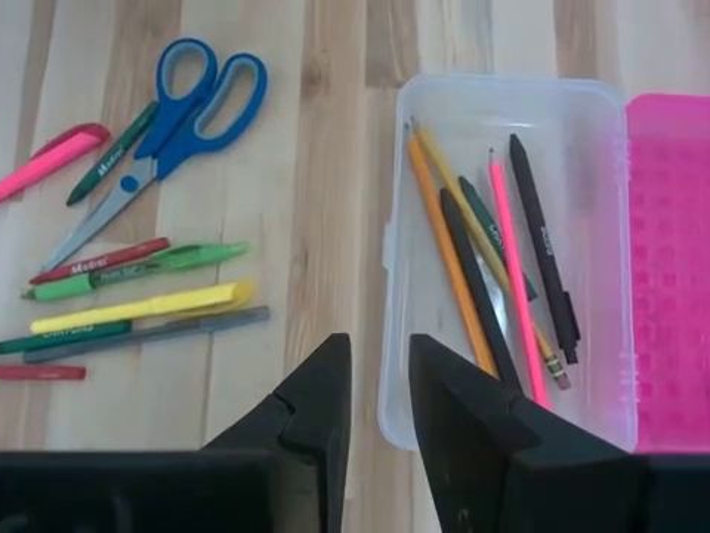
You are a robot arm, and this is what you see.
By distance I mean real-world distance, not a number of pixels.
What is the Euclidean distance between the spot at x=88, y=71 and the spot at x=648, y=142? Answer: 37.9 cm
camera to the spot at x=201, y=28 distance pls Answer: 33.1 cm
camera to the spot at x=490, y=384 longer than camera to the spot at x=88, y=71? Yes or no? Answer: No
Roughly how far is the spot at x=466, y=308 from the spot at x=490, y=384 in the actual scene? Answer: 21.4 cm
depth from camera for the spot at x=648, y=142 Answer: 32.0 cm
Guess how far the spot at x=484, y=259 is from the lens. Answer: 30.0 cm
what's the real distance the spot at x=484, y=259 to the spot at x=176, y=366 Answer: 19.9 cm
